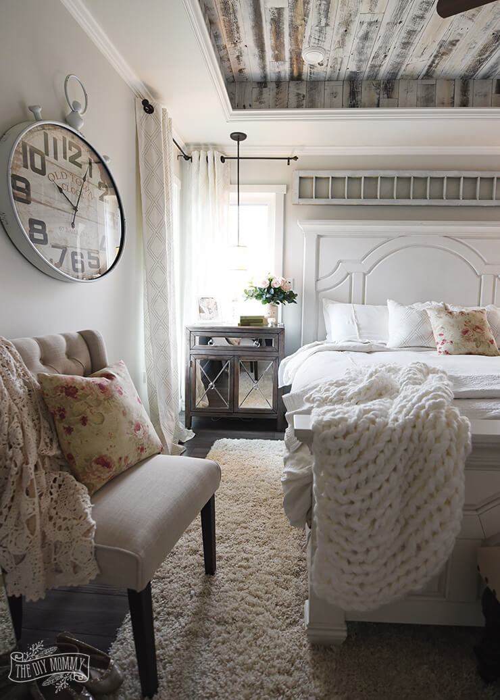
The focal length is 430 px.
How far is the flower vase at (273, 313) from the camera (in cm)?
366.0
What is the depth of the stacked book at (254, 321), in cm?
349.2
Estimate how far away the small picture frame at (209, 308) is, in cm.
369.3
